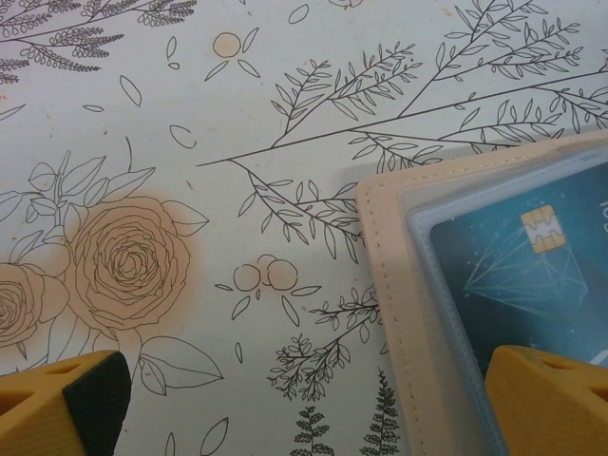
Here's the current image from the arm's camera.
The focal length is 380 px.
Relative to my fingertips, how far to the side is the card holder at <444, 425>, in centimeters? It comes to 3.8 cm right.
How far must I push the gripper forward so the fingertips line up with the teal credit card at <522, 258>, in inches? 0.7 in.
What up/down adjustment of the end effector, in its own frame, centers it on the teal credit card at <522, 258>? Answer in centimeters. Move the gripper 2.2 cm up.
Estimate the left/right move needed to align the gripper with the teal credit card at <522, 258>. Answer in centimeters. My estimate is 5.7 cm right.
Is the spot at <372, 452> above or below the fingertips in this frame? The spot at <372, 452> appears below the fingertips in the frame.
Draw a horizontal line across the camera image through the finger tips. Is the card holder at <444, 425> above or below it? In the camera image, the card holder at <444, 425> is below the finger tips.
